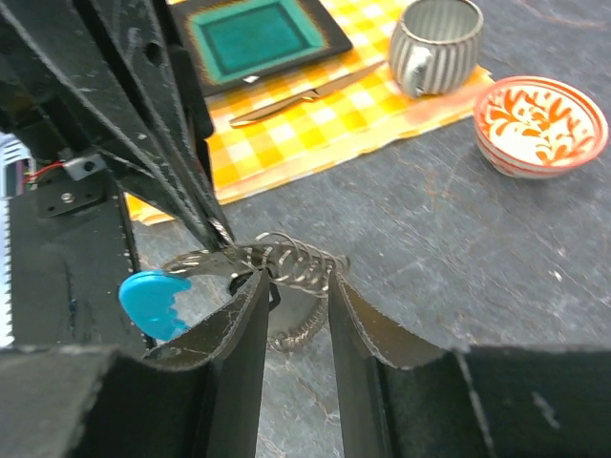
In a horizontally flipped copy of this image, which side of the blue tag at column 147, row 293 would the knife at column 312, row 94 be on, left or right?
left
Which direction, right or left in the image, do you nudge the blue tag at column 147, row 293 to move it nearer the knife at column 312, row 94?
right
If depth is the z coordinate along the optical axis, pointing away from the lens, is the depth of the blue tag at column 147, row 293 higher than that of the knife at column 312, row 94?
no
